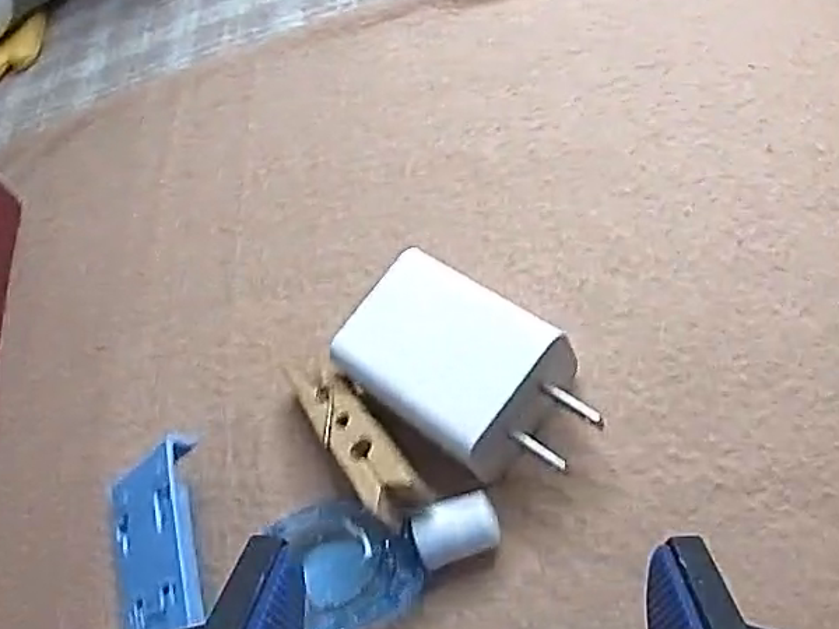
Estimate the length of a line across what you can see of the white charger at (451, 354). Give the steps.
Real span: about 5.0 cm
Edge pixels: (369, 293), (542, 422)
Apparent span = sqrt((542 - 369)^2 + (422 - 293)^2) = 216 px
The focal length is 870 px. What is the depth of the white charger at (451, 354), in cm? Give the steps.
Distance from the camera = focal length * real span / apparent span = 870 * 5.0 / 216 = 20.1 cm
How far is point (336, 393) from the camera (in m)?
0.203
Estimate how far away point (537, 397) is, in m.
0.189
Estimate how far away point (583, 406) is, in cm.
18.7
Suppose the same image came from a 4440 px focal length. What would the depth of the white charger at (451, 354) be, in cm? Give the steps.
Distance from the camera = focal length * real span / apparent span = 4440 * 5.0 / 216 = 102.8 cm
